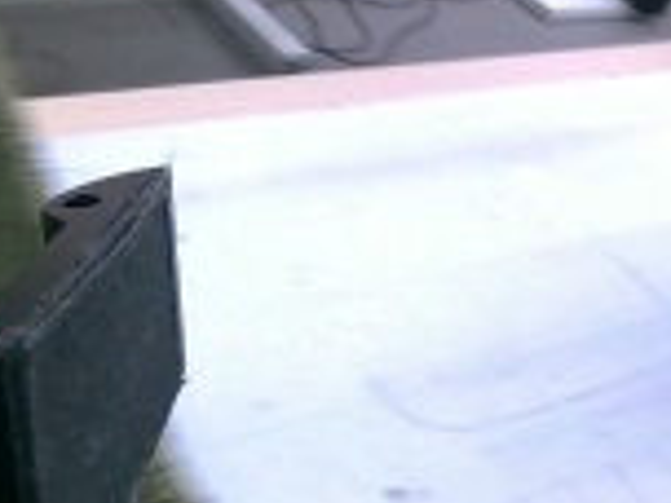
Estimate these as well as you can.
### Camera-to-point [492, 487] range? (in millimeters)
328 mm

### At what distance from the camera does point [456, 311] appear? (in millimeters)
400 mm

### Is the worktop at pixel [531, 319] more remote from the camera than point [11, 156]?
yes

